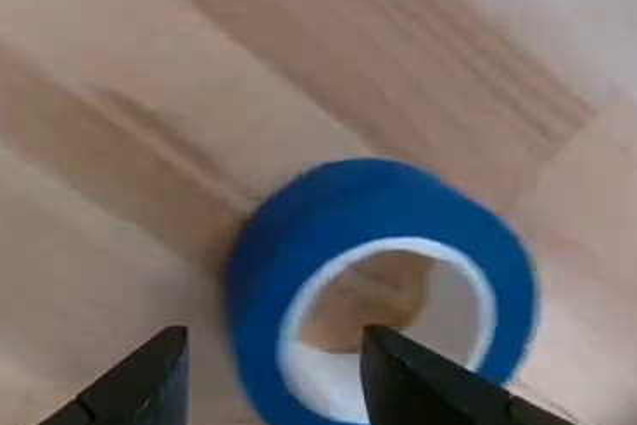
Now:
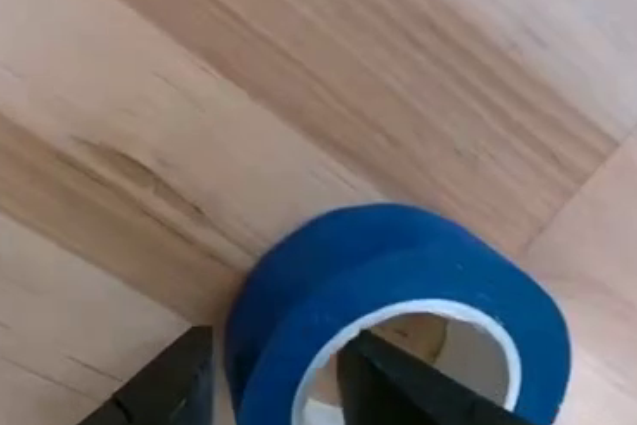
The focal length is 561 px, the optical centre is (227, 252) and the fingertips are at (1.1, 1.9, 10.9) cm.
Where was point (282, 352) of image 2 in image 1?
[273, 287]
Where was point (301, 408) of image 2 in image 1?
[286, 340]
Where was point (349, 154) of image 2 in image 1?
[348, 114]
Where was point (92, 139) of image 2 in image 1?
[112, 91]
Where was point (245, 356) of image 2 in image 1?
[241, 291]
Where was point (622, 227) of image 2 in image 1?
[597, 190]
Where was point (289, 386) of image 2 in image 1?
[275, 316]
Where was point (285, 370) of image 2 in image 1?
[275, 304]
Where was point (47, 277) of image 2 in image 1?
[58, 217]
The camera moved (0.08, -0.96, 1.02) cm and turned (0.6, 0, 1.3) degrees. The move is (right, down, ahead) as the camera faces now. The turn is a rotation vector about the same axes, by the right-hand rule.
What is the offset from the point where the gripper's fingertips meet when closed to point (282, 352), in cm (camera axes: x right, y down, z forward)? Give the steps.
Match in image 1: (273, 287)
Lens distortion: small
With the camera's turn undone = (273, 287) rotated by (-0.6, 0, -1.3) degrees = (274, 292)
Parallax in y = 292 − 352 = -60 px
Pixels from centre = 292 − 252 = 40 px
Depth = (focal length × move down − pixels from centre × move ahead) ÷ parallax = (561 × (-0.96) − 40 × 1.02) ÷ (-60) = (-538.56 − 40.8) ÷ (-60) = -579.36 ÷ (-60) = 9.7 cm
Right of the camera = (x − centre x) × depth ÷ focal length = (282 − 227) × 9.7 ÷ 561 = 1.0 cm
Down from the camera = (y − centre y) × depth ÷ focal length = (352 − 252) × 9.7 ÷ 561 = 1.7 cm
From the fingertips = (right, down, depth) − fingertips = (1.0, 1.7, 9.7) − (1.1, 1.9, 10.9) = (-0.1, -0.2, -1.2) cm
Between the fingers? yes
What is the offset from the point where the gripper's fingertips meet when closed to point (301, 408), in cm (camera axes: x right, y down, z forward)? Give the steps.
Match in image 1: (286, 340)
Lens distortion: small
With the camera's turn undone = (286, 340) rotated by (-0.6, 0, -1.3) degrees = (288, 345)
Parallax in y = 345 − 408 = -63 px
Pixels from centre = 345 − 252 = 93 px
Depth = (focal length × move down − pixels from centre × move ahead) ÷ parallax = (561 × (-0.96) − 93 × 1.02) ÷ (-63) = (-538.56 − 94.86) ÷ (-63) = -633.42 ÷ (-63) = 10.1 cm
Right of the camera = (x − centre x) × depth ÷ focal length = (301 − 227) × 10.1 ÷ 561 = 1.3 cm
Down from the camera = (y − centre y) × depth ÷ focal length = (408 − 252) × 10.1 ÷ 561 = 2.8 cm
From the fingertips = (right, down, depth) − fingertips = (1.3, 2.8, 10.1) − (1.1, 1.9, 10.9) = (0.2, 0.9, -0.8) cm
Between the fingers? yes
